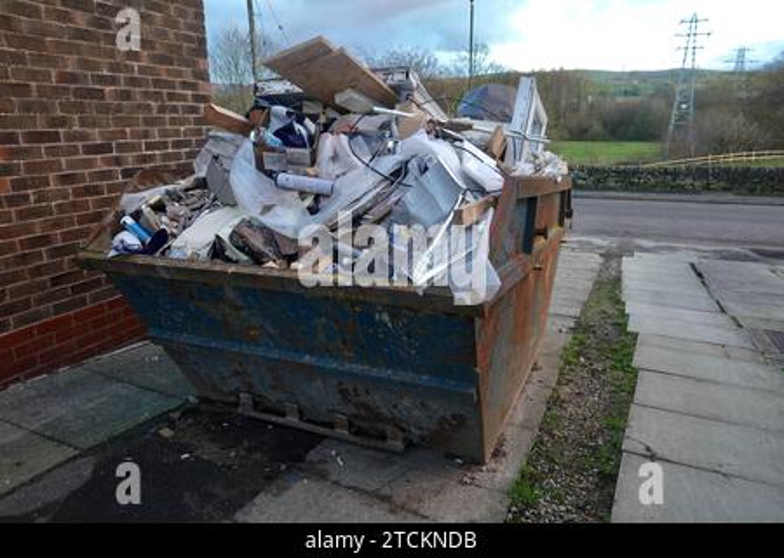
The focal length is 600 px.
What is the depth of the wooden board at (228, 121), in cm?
336.3
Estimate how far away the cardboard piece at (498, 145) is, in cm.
331.9
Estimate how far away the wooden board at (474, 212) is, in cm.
252.0
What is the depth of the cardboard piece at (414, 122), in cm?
316.2
